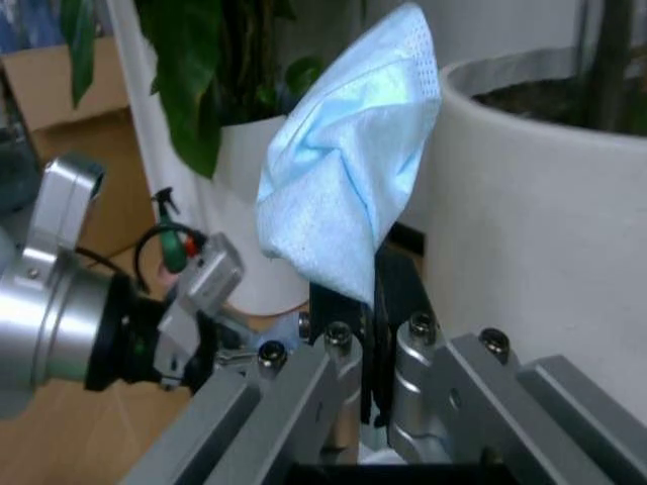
[request] Please give distance of the surface at [603, 190] from the surface at [170, 35]. Reply in plain English.
[reply] That's roughly 62.4 centimeters.
[request] Please give distance of the surface at [182, 87] from the surface at [249, 96]. Reply in plain English.
[reply] That's roughly 21.6 centimeters.
[request] Please give distance of the surface at [270, 93] from the surface at [524, 337]. Reply in plain English.
[reply] That's roughly 66.5 centimeters.
[request] Please tell me the depth of the surface at [182, 87] as seen from the camera. Reply in plain English.
[reply] 58.2 centimeters or so.
[request] Which one is more in the foreground, the surface at [170, 35] or the surface at [603, 190]? Reply in plain English.
[reply] The surface at [603, 190] is in front.
[request] In this photo, does the surface at [270, 93] lie less than 190 centimeters from the point the shot was taken from? Answer yes or no.
[reply] yes
